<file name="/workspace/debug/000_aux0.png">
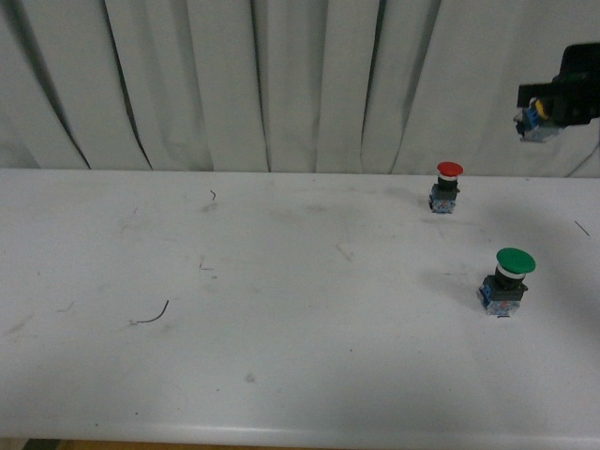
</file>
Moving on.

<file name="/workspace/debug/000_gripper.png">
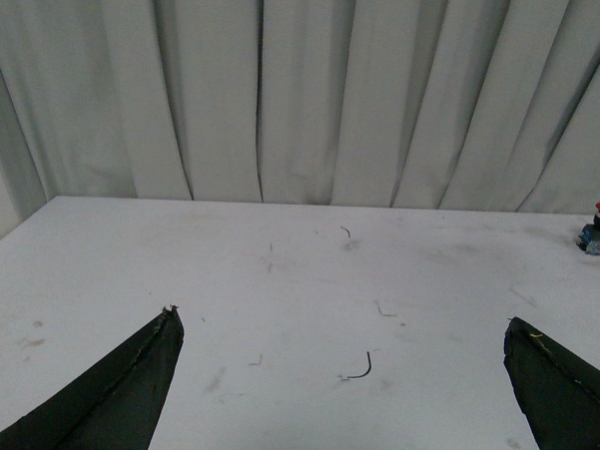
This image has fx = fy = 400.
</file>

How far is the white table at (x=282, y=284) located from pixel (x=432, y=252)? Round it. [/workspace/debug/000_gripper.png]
I'd say 24 centimeters.
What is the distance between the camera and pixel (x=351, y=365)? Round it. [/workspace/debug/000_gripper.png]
Roughly 40 centimeters from the viewpoint.
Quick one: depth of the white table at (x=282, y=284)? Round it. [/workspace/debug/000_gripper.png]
51 centimeters or so.
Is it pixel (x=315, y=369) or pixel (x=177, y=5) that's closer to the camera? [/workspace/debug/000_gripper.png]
Pixel (x=315, y=369).
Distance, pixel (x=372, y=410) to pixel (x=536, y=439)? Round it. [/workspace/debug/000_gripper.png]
Around 30 centimeters.
